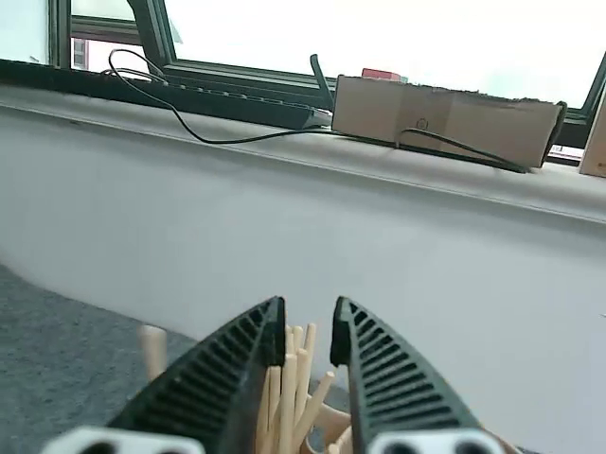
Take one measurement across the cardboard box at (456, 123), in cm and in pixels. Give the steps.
True size ~ 17.3 cm
Edge pixels: (335, 107), (555, 136)
Apparent size = sqrt((555 - 335)**2 + (136 - 107)**2) = 222 px
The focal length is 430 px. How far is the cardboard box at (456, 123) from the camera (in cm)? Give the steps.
Depth = focal length * true size / apparent size = 430 * 17.3 / 222 = 33.5 cm
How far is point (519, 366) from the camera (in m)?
0.395
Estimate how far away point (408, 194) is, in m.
0.390
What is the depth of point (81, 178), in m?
0.519
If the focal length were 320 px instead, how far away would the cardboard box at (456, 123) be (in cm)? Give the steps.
Depth = focal length * true size / apparent size = 320 * 17.3 / 222 = 24.9 cm
